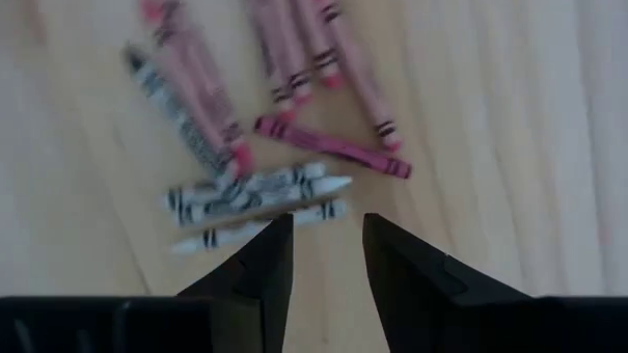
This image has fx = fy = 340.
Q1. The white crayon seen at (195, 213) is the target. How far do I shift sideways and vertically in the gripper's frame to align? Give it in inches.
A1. It's 2.4 inches to the left and 0.9 inches down in the gripper's frame.

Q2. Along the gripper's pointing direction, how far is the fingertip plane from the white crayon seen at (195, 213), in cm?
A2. Something like 5.1 centimetres.

